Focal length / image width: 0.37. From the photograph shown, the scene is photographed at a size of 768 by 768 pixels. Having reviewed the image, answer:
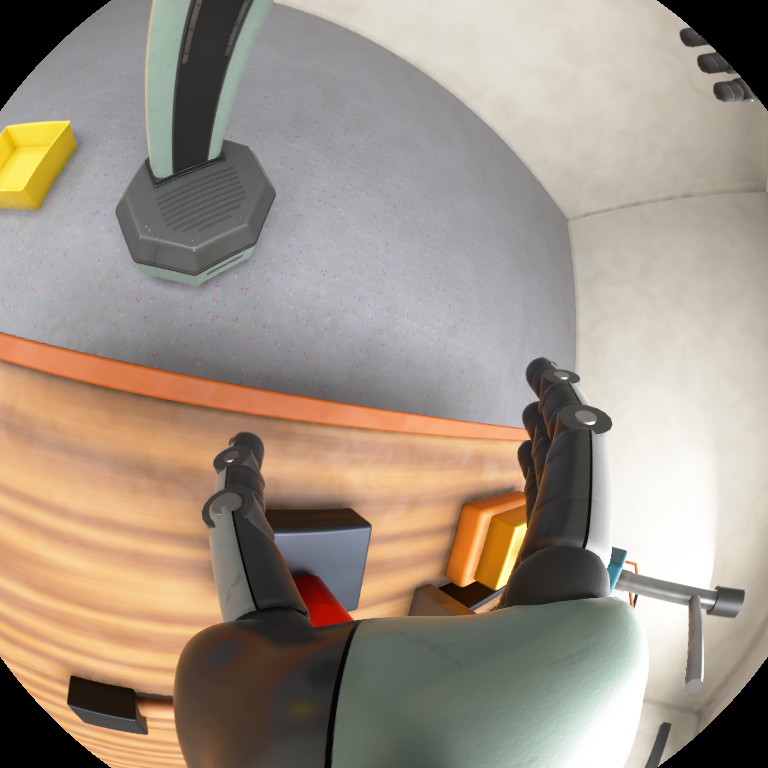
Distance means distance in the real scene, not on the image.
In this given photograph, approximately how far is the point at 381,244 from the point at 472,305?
2.326 ft

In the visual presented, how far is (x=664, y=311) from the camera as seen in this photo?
6.343 ft

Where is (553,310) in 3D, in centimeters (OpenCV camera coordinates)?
(170.4, -73.9, 244.0)

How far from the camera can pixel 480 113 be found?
1.822 metres

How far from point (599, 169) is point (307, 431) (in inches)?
156.60

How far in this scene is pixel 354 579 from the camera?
0.203 meters

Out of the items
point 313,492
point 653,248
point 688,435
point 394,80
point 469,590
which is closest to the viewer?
point 313,492

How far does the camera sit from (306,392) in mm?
1087

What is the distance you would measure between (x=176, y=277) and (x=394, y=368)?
0.991 m

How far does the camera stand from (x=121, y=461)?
0.136 meters

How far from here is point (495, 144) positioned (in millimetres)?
1985

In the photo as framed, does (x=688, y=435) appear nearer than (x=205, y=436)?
No

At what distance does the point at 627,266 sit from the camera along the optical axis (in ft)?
7.579

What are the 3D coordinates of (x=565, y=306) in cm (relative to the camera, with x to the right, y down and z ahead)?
(204.9, -87.5, 267.2)

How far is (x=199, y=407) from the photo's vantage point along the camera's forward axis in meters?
0.174

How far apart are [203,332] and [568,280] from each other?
3645mm

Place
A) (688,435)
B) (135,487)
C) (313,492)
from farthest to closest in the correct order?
(688,435) → (313,492) → (135,487)

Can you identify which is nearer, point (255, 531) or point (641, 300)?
point (255, 531)

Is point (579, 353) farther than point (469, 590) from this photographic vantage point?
Yes

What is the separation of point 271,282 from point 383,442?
950 mm

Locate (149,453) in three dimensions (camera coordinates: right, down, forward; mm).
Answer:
(-168, 50, 150)

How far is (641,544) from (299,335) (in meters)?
3.582

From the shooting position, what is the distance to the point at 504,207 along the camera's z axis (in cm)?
195.1
